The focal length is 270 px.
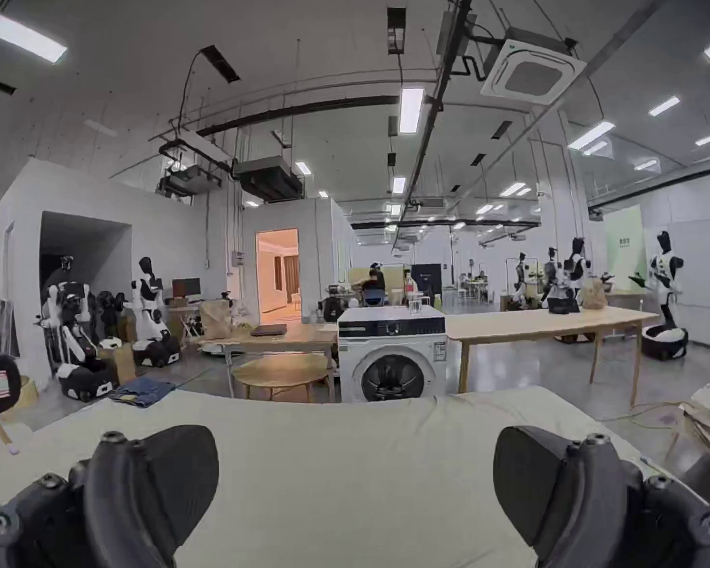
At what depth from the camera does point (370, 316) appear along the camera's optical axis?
59.02 inches

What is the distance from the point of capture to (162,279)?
15.083 feet

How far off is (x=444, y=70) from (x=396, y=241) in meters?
5.657

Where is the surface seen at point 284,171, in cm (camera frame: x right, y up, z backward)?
(-142.0, 228.1, -513.9)

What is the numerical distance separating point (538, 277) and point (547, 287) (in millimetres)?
1291

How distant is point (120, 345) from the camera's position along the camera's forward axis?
235.9 centimetres

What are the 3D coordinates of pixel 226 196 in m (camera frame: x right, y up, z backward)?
(-2.993, 2.091, -5.794)

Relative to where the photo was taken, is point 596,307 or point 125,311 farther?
point 125,311

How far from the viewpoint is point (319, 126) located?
645.5 centimetres

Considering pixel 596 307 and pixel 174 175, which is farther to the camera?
pixel 174 175

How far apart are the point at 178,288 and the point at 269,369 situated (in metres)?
4.004

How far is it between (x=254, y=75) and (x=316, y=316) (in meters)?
4.920

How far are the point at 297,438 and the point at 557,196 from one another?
6894mm

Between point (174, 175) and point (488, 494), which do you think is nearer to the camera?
point (488, 494)

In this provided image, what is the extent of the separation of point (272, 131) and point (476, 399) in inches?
299.13

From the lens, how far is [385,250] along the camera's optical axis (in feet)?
27.392

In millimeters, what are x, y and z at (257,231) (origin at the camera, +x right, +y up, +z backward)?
(-2399, 1320, -6438)

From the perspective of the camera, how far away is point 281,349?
4.961 feet

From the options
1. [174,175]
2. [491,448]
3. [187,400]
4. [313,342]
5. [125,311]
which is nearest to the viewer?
[491,448]

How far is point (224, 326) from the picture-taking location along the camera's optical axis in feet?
5.211

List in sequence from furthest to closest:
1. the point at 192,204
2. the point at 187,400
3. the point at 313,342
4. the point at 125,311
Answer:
the point at 192,204 > the point at 125,311 > the point at 313,342 > the point at 187,400

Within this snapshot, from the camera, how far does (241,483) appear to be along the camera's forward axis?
20.40 inches

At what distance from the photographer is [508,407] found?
2.662 ft
